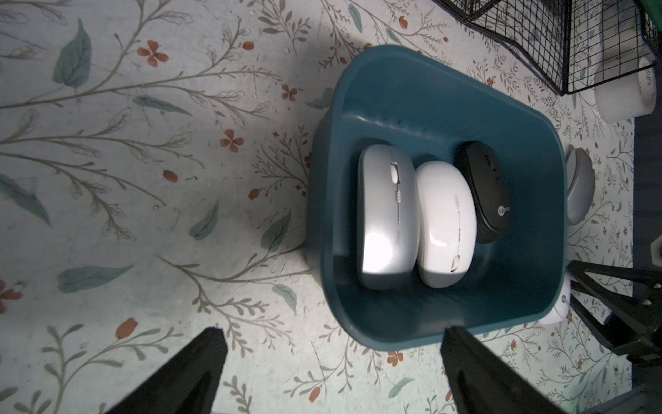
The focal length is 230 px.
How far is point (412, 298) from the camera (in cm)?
19.3
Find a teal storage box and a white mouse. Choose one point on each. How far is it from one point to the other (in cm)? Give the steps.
Teal storage box: pixel (405, 102), depth ~ 18.2 cm
White mouse: pixel (447, 243), depth ~ 19.8 cm
Gap in the image plane ~ 11.4 cm
Depth gap = 19.8 - 18.2 = 1.6 cm
Straight-line distance = sqrt(gap in the image plane**2 + depth gap**2) = sqrt(11.4**2 + 1.6**2) = 11.5 cm
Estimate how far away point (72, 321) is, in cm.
12.2
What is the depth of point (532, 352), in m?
0.301
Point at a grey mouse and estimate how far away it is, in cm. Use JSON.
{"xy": [387, 206], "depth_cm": 17.5}
